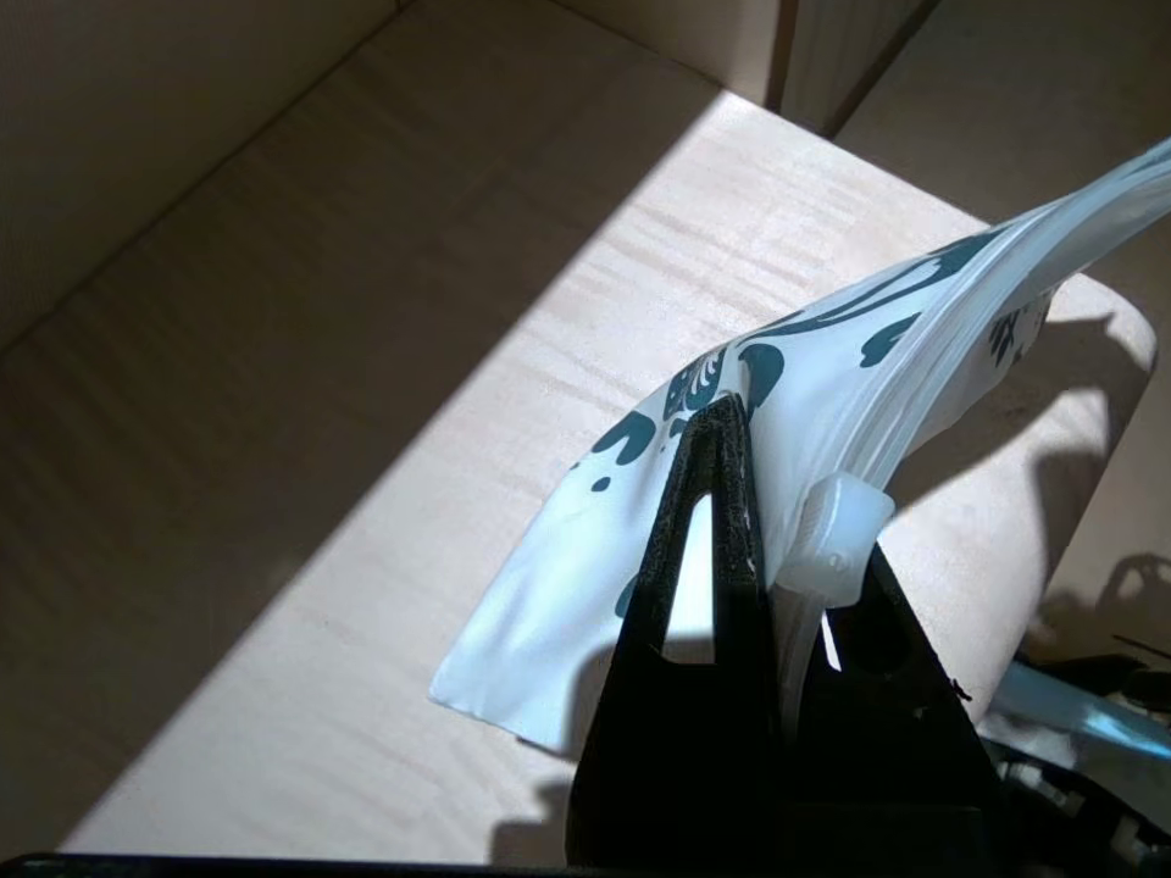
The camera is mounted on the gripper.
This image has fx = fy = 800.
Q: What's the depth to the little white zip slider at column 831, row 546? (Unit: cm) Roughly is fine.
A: 8 cm
